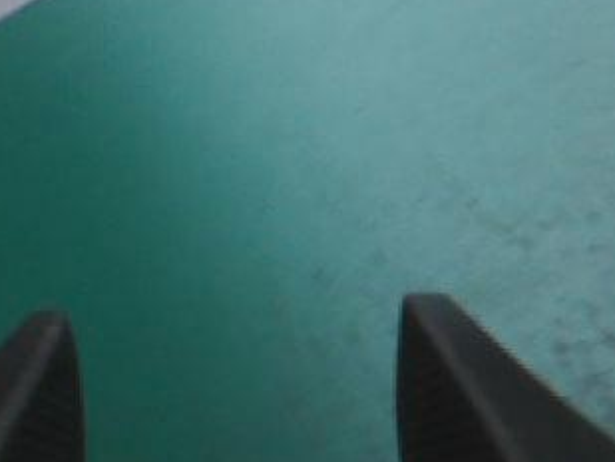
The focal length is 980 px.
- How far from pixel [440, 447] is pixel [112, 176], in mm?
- 414 mm
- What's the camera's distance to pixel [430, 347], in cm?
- 10.5 cm
